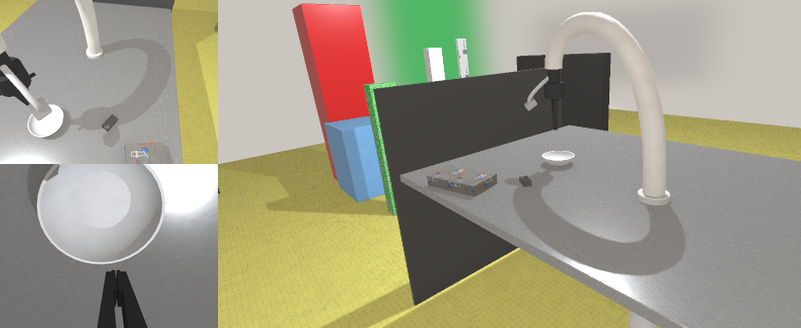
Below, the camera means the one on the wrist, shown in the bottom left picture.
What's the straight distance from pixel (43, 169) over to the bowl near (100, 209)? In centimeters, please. The distance is about 7.4 cm.
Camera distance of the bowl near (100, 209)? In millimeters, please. 248 mm or so.
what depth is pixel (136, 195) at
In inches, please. It's about 9.3 in away.
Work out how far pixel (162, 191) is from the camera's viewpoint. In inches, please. 8.2 in from the camera.
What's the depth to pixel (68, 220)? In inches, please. 9.7 in, roughly.
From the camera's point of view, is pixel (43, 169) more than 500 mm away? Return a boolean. false
